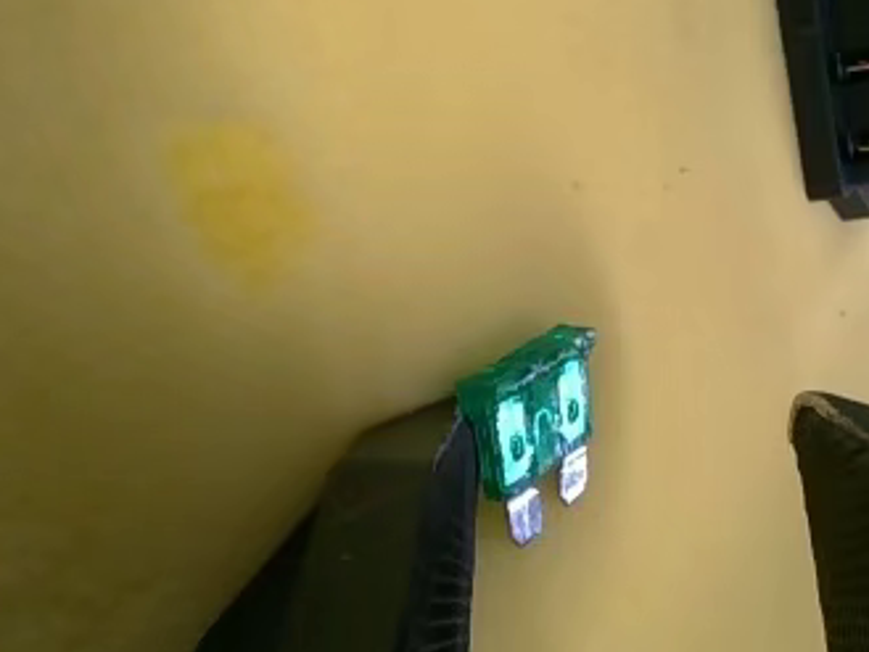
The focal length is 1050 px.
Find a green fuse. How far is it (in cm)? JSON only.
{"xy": [526, 402], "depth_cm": 9.4}
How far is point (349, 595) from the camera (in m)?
0.06
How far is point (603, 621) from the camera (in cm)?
11.5
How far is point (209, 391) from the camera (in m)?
0.07
